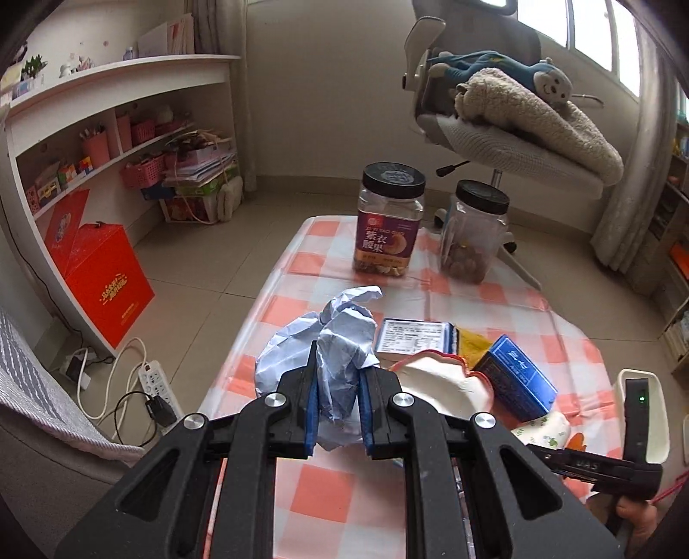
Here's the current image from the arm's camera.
| the point at 364,375 camera range | 98 millimetres. |
| the point at 266,208 range from camera | 1199 millimetres. |
| farther item, the point at 242,242 vs the point at 391,171 | The point at 242,242. |
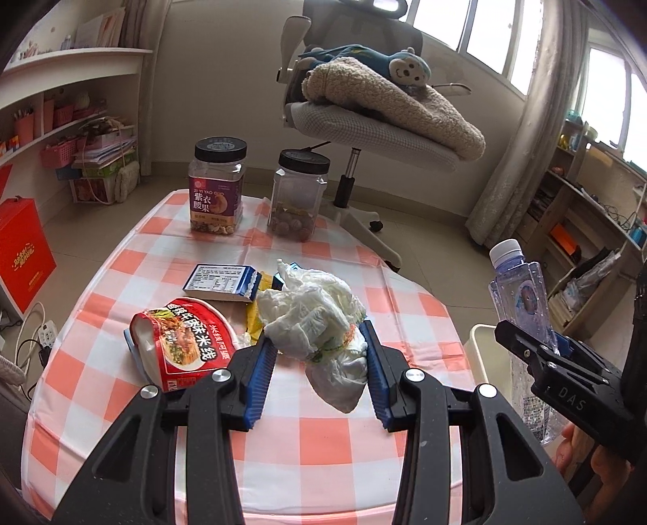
| the point at 191,122 camera range | 1011 millimetres. |
| the point at 415,170 range from camera | 1295 millimetres. |
| farther item, the point at 133,354 vs the point at 352,112 | The point at 352,112. |
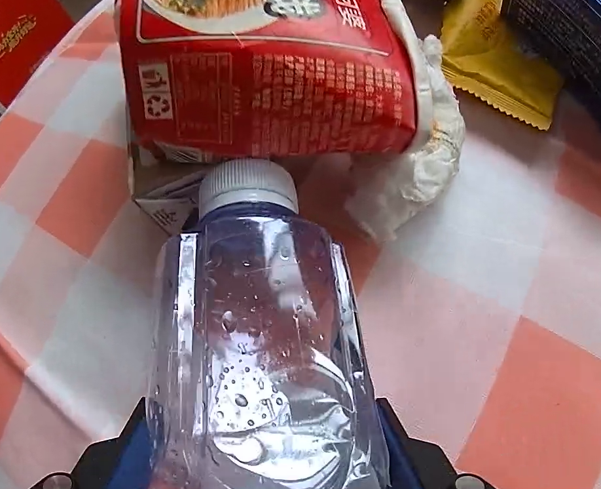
| the point at 27,166 camera range | 206 millimetres. |
| the point at 323,455 range from camera | 80 millimetres. |
| farther item, the point at 7,141 vs the point at 59,326 | The point at 7,141. |
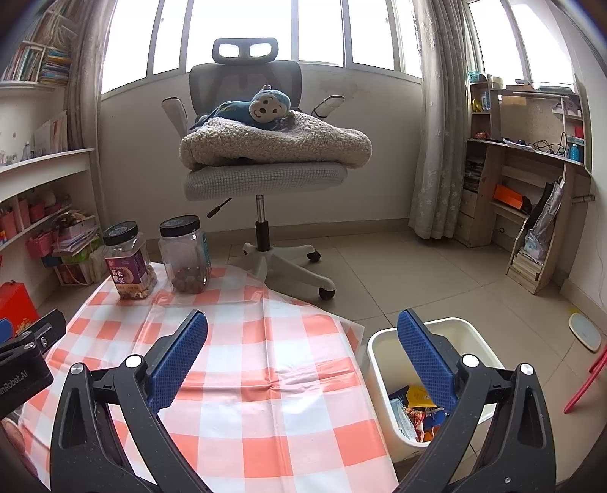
| the point at 469,338 camera range | 342 millimetres. |
| the point at 310,153 range from camera | 585 millimetres. |
| farther item, the point at 157,378 vs the point at 486,134 | The point at 486,134. |
